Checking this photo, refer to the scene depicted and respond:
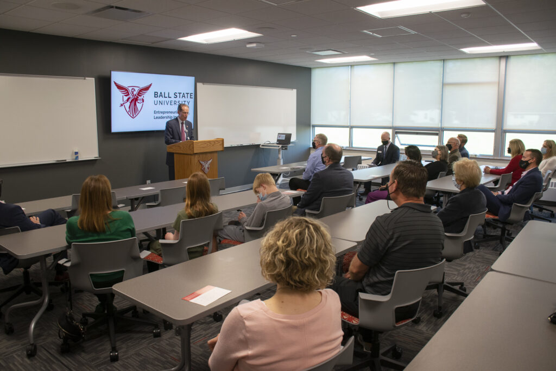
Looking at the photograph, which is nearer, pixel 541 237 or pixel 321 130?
pixel 541 237

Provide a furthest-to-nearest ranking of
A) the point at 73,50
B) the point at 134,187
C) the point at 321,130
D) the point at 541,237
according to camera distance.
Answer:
the point at 321,130 > the point at 73,50 > the point at 134,187 > the point at 541,237

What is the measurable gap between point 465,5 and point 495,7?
1.14 ft

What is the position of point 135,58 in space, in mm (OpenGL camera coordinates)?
(-2562, 2284, -7395)

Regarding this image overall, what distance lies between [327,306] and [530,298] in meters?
1.26

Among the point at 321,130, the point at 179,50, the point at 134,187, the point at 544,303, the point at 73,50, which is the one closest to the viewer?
the point at 544,303

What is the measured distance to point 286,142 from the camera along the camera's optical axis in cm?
1004

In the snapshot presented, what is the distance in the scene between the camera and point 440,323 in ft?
11.2

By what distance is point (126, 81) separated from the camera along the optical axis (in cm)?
718

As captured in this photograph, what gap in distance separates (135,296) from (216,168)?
16.3 ft

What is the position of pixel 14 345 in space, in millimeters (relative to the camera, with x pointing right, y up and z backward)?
(-1971, -1194, -3076)

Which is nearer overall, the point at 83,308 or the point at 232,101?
the point at 83,308

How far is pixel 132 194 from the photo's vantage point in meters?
4.90

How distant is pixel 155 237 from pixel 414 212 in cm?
397

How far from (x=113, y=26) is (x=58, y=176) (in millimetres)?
2543

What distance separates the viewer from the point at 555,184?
26.6 ft

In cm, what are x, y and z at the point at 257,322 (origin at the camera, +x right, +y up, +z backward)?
(-6, -43, -131)

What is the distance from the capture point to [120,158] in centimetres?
738

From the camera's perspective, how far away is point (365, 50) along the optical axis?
8.23 metres

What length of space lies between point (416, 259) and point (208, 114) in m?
7.14

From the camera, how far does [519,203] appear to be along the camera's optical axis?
5.12 m

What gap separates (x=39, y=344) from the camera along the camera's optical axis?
10.1ft

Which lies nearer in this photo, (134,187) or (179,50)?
(134,187)
